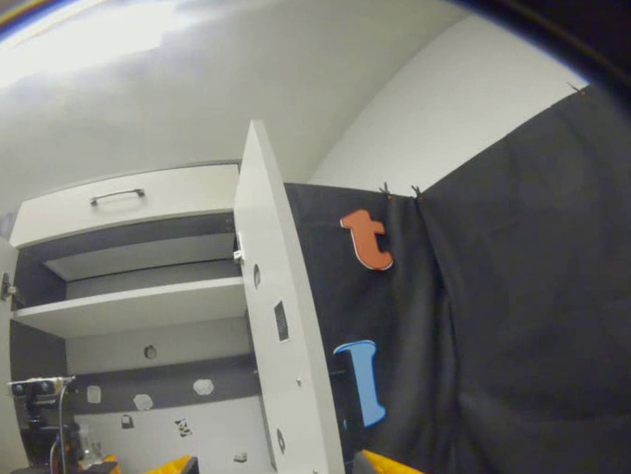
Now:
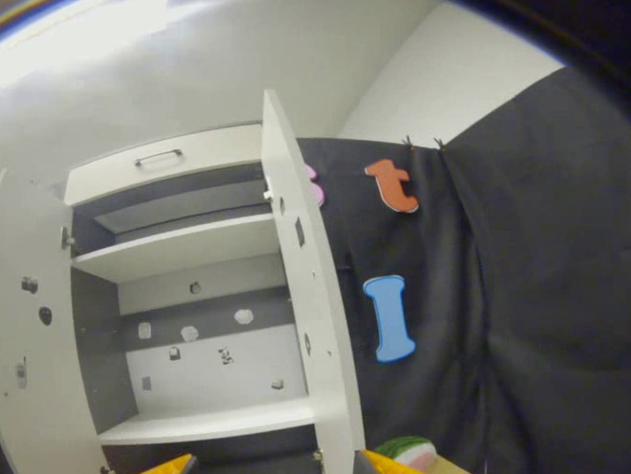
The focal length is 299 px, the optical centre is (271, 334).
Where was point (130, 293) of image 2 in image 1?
[80, 351]
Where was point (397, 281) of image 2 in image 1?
[368, 346]
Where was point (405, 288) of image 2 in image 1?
[377, 353]
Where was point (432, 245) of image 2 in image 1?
[405, 305]
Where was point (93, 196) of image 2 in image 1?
[43, 238]
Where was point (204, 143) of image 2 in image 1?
[170, 184]
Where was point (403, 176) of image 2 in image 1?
[378, 229]
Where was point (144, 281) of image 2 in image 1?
[95, 338]
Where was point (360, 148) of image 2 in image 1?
[336, 197]
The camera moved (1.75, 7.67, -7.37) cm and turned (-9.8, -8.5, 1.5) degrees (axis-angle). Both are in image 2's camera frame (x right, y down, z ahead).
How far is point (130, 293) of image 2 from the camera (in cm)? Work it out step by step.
Same point in image 1: (80, 351)
Lens distortion: too large to triangulate
Estimated depth ~ 81.4 cm
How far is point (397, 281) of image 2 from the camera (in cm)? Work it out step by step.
Same point in image 1: (368, 346)
Lens distortion: too large to triangulate
Estimated depth ~ 91.8 cm
